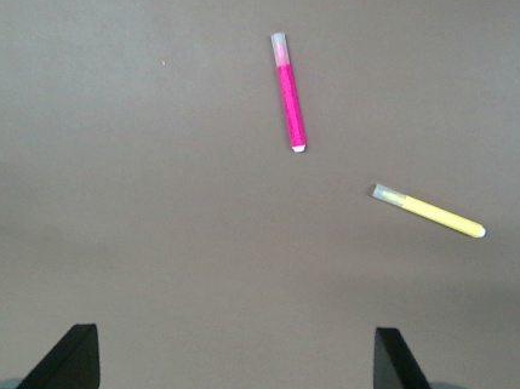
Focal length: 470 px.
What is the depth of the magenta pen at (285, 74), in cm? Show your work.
Real size ≈ 13.5 cm
Endpoints: (277, 32), (300, 152)
Size in pixels = √((300 - 277)² + (152 - 32)²) = 122 px
Depth = focal length × real size / size in pixels = 470 × 13.5 / 122 = 52.0 cm
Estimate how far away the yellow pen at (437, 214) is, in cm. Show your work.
Real size ≈ 13.2 cm
Endpoints: (375, 190), (484, 233)
Size in pixels = √((484 - 375)² + (233 - 190)²) = 117 px
Depth = focal length × real size / size in pixels = 470 × 13.2 / 117 = 53.0 cm
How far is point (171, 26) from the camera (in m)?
0.536
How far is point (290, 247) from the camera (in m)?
0.553
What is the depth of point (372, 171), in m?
0.537
